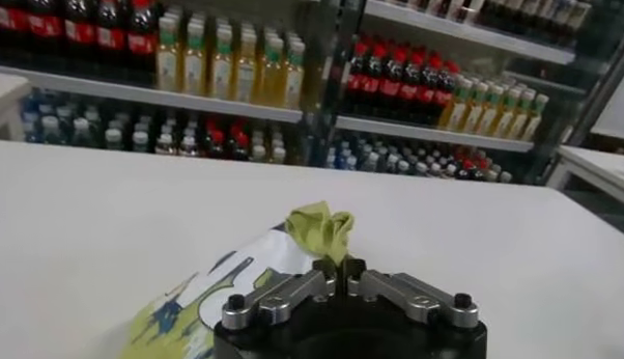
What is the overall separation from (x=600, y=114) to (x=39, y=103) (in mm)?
2904

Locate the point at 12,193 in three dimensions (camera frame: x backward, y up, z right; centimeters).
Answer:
(-40.2, -1.6, -35.0)

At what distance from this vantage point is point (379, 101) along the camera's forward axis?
1161 millimetres

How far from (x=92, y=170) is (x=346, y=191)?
37.7cm

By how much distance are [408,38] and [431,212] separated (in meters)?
1.021

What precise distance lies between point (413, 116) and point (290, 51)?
493 mm

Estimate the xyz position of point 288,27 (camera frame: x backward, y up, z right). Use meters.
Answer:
(-1.221, 0.540, -0.083)

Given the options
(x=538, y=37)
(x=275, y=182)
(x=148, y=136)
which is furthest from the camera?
(x=538, y=37)

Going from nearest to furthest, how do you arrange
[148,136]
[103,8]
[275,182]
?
[275,182]
[103,8]
[148,136]

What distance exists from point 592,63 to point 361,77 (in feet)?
2.786

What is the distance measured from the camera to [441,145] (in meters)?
1.527

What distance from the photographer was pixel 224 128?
1.147 meters

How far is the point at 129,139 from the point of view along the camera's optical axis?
3.577ft

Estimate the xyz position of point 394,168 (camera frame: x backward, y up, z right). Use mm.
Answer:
(-1284, 41, 311)

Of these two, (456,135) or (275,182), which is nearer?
(275,182)

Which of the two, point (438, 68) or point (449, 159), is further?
point (449, 159)

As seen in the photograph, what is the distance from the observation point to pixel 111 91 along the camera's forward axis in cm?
93.6

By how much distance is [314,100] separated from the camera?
1.010 metres

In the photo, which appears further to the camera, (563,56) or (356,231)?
(563,56)

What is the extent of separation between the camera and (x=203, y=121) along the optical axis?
1.185 m

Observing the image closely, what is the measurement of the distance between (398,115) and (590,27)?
767 millimetres

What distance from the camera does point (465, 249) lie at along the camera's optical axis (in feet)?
1.685

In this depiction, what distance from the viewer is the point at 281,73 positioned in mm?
1046
